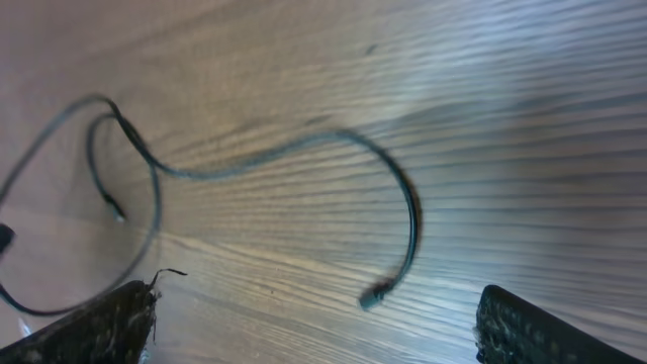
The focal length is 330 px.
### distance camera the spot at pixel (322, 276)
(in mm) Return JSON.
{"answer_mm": 284}

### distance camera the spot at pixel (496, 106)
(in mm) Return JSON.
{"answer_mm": 184}

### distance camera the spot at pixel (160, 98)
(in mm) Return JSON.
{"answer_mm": 328}

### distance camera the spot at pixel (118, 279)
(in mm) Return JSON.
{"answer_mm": 489}

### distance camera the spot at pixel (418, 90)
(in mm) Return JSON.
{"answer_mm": 203}

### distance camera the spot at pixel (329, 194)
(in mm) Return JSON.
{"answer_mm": 257}

